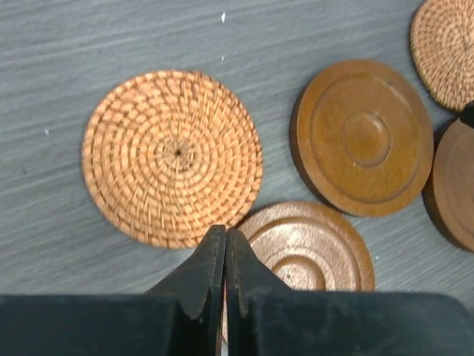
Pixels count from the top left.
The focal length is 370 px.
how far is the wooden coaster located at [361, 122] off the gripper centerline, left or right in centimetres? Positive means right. 9.4
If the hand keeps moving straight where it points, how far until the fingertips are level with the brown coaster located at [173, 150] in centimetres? 7.4
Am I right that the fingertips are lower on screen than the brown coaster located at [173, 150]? yes
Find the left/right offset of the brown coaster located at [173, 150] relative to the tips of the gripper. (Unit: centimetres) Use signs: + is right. -3.0
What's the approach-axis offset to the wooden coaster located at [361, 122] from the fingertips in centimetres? 11.7
